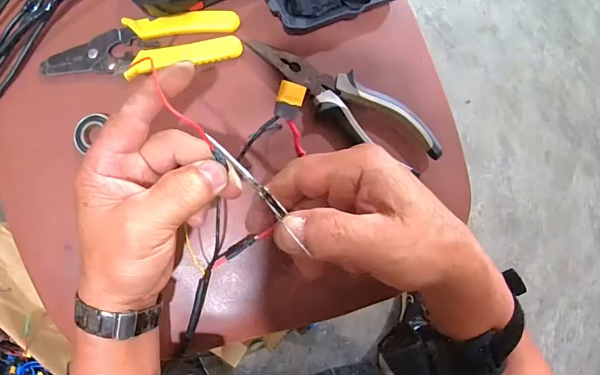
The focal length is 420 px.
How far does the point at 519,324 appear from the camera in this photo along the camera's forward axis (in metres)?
0.25

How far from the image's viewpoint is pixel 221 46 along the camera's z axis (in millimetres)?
300

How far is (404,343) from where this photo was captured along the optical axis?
0.27 meters

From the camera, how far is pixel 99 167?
0.21 metres

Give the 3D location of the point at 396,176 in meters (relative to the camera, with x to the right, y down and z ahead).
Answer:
(0.052, -0.007, 0.220)

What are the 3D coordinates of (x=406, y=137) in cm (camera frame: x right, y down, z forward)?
(8.2, -4.0, 31.1)

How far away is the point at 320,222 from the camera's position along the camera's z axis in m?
0.20

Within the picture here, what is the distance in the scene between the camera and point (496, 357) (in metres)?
0.24

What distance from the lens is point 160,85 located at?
211 mm

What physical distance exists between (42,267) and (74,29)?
0.21 metres

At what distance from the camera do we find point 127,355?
0.23 m

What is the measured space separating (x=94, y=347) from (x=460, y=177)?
302mm

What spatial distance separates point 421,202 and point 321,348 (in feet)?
2.07

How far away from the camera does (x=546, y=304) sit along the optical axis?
84.9 cm

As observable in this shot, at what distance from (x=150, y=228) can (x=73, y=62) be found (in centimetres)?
18.1

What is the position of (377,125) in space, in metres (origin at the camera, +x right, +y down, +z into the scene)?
(0.060, -0.048, 0.310)

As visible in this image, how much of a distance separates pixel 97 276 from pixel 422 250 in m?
0.18
